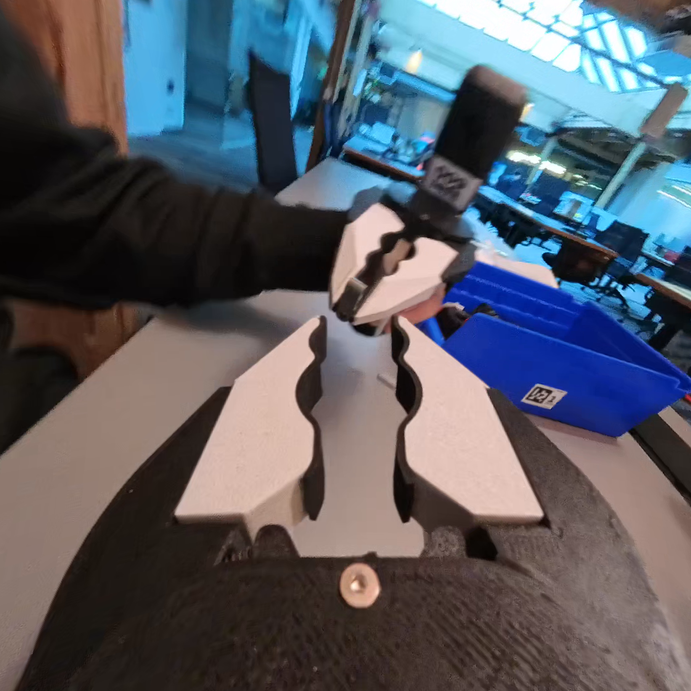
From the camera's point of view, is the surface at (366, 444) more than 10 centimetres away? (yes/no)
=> Yes
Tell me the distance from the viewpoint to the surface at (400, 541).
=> The surface at (400, 541) sits about 21.7 centimetres away.
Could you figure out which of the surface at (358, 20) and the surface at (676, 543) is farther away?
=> The more distant is the surface at (358, 20).
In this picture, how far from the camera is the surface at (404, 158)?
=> The surface at (404, 158) sits about 492.3 centimetres away.
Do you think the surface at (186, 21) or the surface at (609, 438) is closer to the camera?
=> It's the surface at (609, 438).
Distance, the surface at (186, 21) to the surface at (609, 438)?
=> Approximately 602.7 centimetres.
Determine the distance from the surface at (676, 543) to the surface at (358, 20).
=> I'd say 670.2 centimetres.
